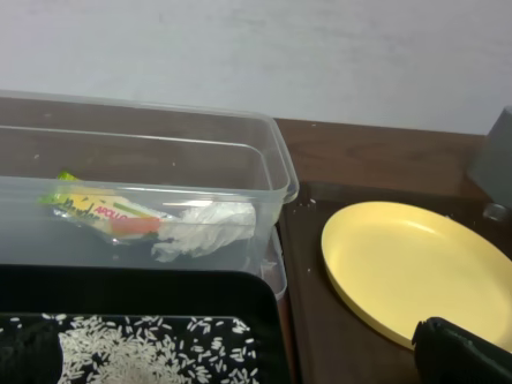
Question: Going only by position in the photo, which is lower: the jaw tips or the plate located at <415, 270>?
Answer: the jaw tips

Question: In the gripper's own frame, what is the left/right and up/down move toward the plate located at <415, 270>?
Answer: 17.0 cm right / 13.5 cm down

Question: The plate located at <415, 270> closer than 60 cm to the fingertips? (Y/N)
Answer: Y

